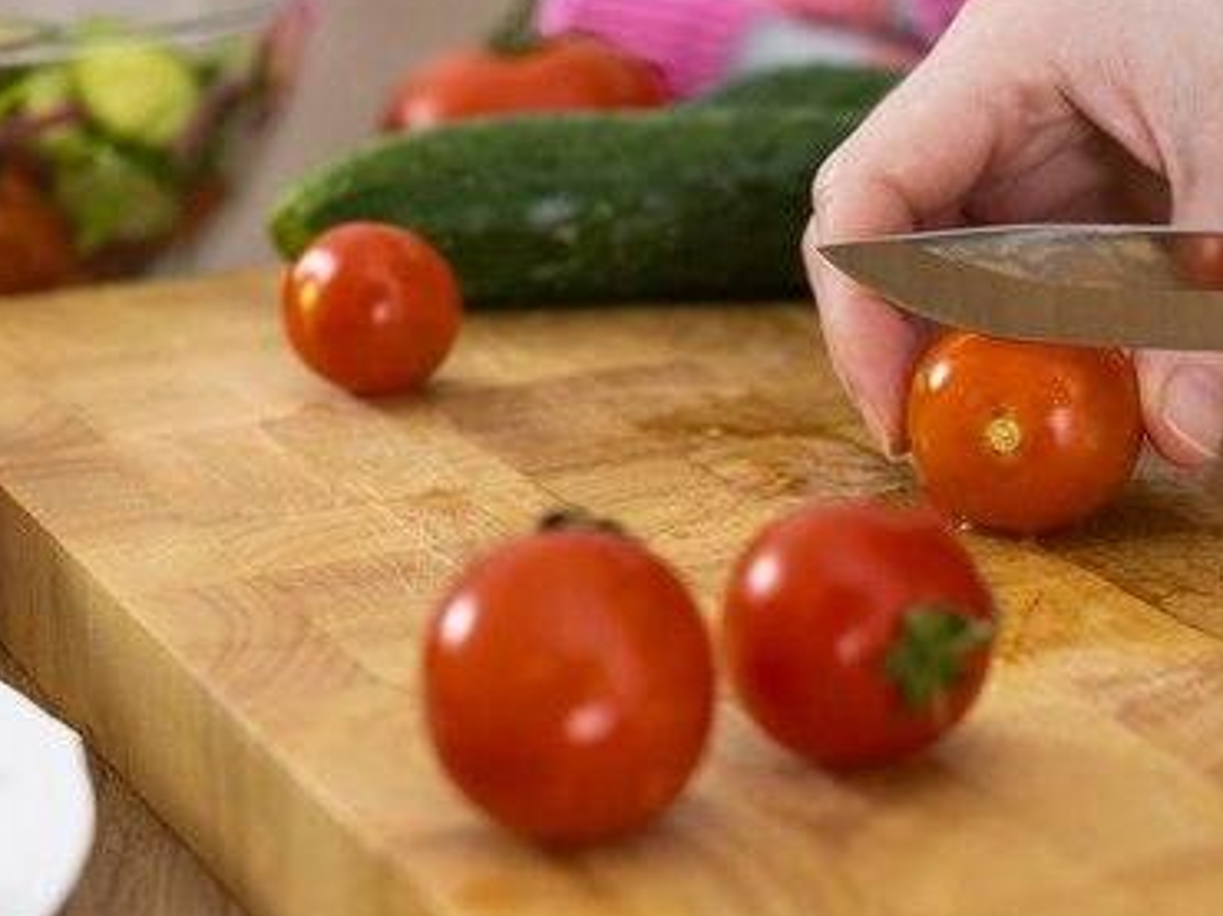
distance the surface at x=560, y=292 to the butcher block cutting board at x=1026, y=887:
32.4 centimetres
the cucumber at x=606, y=193 distance from lens:
103.7 centimetres
point-to-point distance the cucumber at x=606, y=193–the surface at x=1125, y=742:
26.9 centimetres
